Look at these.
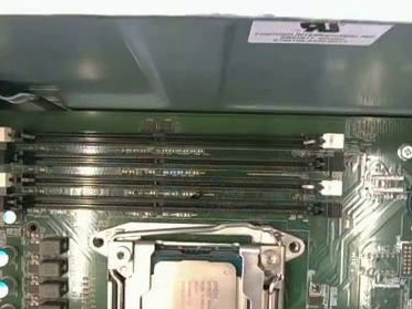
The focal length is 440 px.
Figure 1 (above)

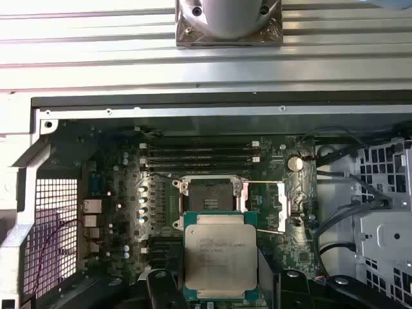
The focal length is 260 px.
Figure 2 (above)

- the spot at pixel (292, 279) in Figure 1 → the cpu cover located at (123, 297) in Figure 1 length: 8.1 centimetres.
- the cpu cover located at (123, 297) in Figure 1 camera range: 20.3 centimetres.
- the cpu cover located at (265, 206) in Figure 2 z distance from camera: 34.2 centimetres.
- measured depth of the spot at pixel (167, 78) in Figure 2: 37.6 centimetres.
